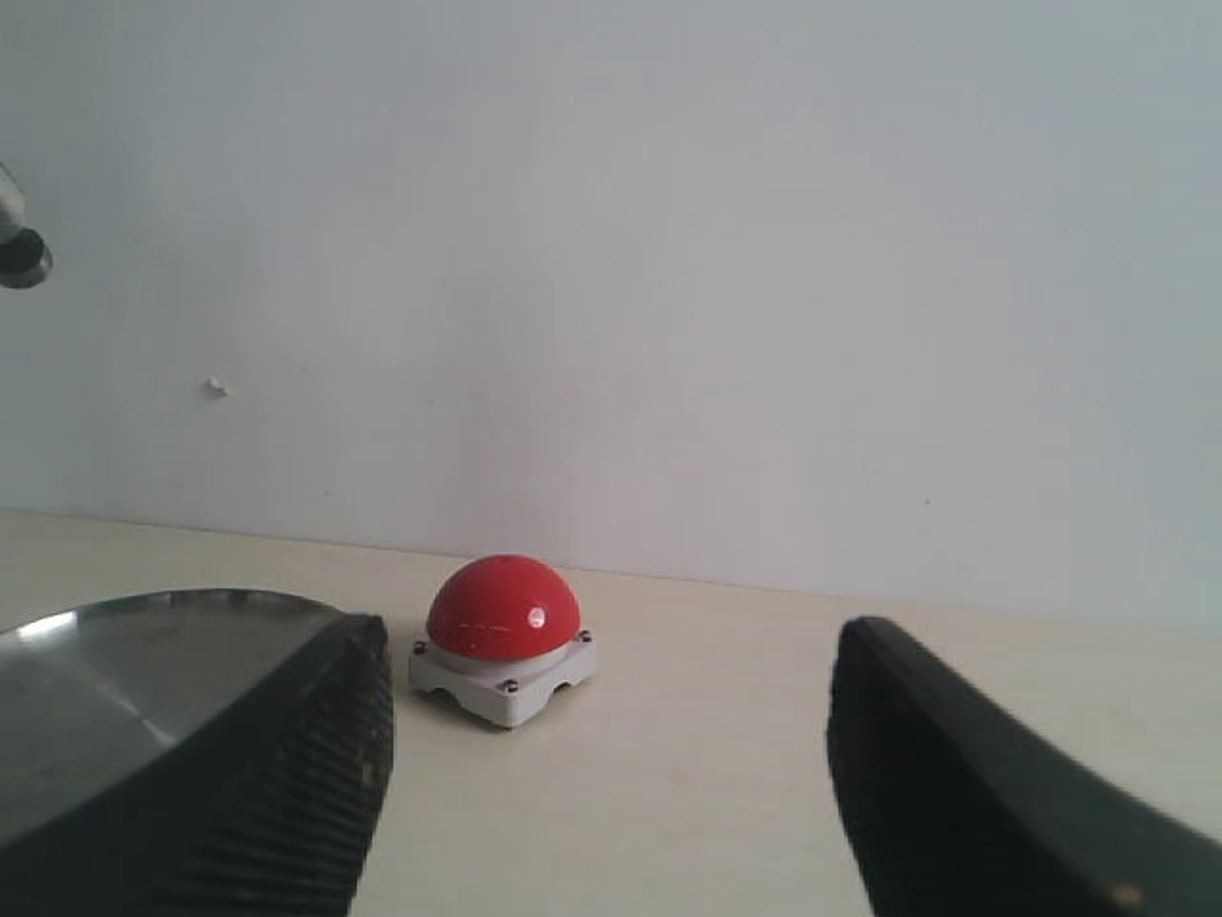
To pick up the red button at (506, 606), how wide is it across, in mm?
84
